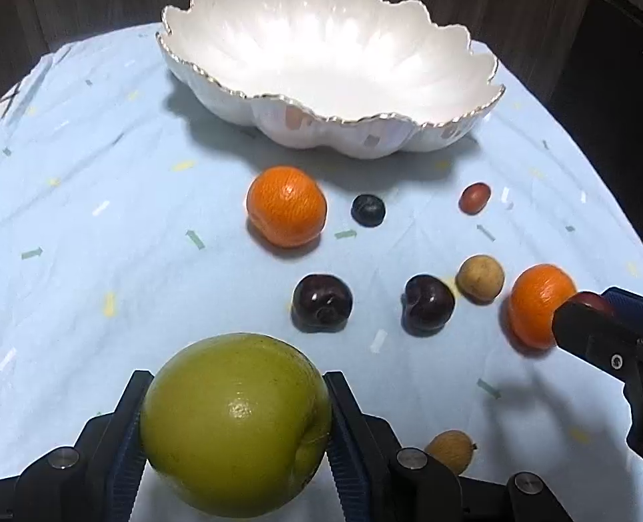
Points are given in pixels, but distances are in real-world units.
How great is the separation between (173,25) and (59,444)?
31.4cm

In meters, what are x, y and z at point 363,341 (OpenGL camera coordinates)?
(0.022, -0.040, -0.206)

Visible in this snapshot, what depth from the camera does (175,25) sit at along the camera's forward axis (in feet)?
0.939

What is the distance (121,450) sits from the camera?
0.070m

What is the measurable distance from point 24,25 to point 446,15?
713mm

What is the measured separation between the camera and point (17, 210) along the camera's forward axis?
0.216m

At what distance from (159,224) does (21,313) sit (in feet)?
0.319

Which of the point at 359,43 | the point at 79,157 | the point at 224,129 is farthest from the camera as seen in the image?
the point at 359,43

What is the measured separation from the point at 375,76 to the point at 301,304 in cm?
27.4

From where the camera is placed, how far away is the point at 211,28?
0.329 m

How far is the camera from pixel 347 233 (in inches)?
9.84

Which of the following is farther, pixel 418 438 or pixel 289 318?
pixel 289 318

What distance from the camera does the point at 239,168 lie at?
0.268 m

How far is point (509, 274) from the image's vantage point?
0.252 m

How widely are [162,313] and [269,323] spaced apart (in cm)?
5.5

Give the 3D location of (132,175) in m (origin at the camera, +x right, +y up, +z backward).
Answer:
(-0.124, 0.059, -0.249)

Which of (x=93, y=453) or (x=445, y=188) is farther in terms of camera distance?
(x=445, y=188)

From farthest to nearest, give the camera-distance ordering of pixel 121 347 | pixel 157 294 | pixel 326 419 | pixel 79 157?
pixel 79 157 → pixel 157 294 → pixel 121 347 → pixel 326 419

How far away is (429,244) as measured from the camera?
0.255 meters

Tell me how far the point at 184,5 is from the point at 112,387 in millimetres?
584

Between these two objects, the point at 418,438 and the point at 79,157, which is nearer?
the point at 418,438

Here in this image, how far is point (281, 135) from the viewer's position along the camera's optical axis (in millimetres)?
244

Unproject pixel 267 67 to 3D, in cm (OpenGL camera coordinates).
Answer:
(-4.4, 18.4, -35.5)
